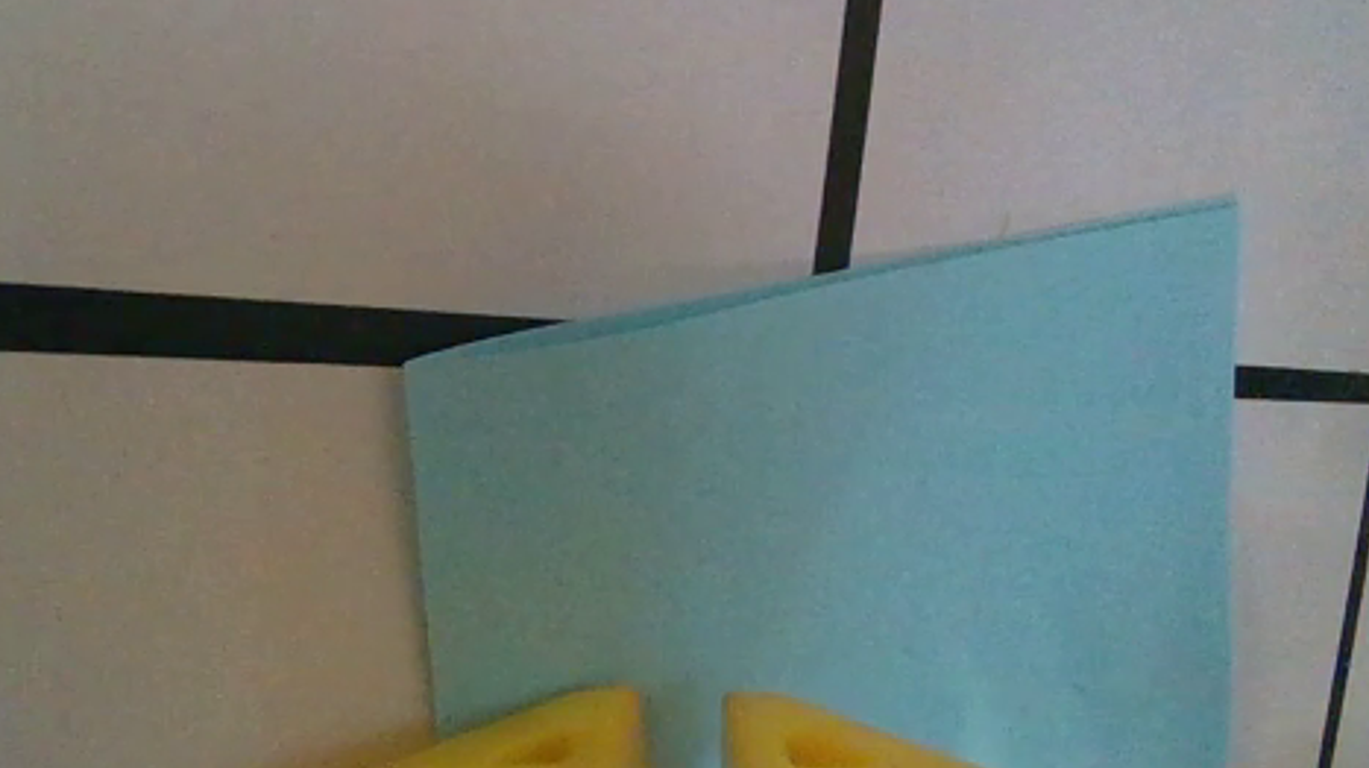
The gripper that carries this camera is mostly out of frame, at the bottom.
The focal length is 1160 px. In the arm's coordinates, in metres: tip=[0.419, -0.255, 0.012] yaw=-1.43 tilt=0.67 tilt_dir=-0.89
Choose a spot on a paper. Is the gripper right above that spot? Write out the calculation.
Paper: at (913, 493)
Going straight down, the gripper lands at: (659, 735)
Offset right in the picture ≈ 0.029 m
Offset up in the picture ≈ 0.016 m
Picture right, in the arm's axes = (cos(yaw), sin(yaw)) = (cos(-1.43), sin(-1.43)) = (0.140, -0.990)
Picture up, in the arm's axes = (-sin(yaw), cos(yaw)) = (0.990, 0.140)
Move = offset right × picture right + offset up × picture up = 0.029 × (0.140, -0.990) + 0.016 × (0.990, 0.140) = (0.020, -0.026) m
Goal = tip + move = (0.419, -0.255) + (0.020, -0.026) = (0.439, -0.281) m
Length of the move = √(0.020² + (-0.026)²) = 0.033 m
Lined up (within 0.02 m)? 0.033 ≥ 0.02, so no
